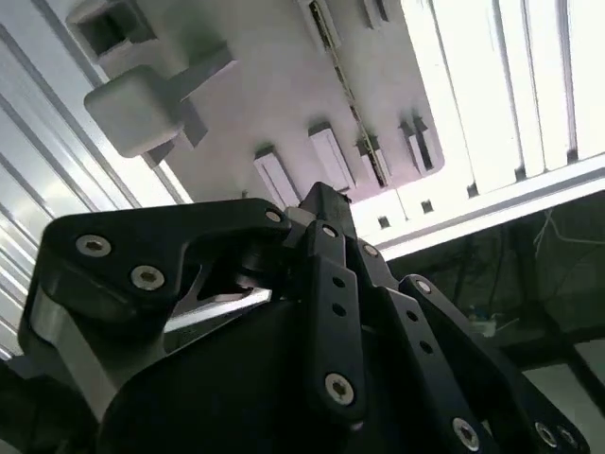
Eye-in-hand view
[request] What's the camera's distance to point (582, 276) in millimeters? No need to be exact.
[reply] Around 1372 mm
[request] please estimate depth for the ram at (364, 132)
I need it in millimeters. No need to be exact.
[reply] Around 283 mm
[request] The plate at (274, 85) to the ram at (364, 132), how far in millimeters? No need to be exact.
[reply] Around 75 mm
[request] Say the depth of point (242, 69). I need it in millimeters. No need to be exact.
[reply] Around 267 mm
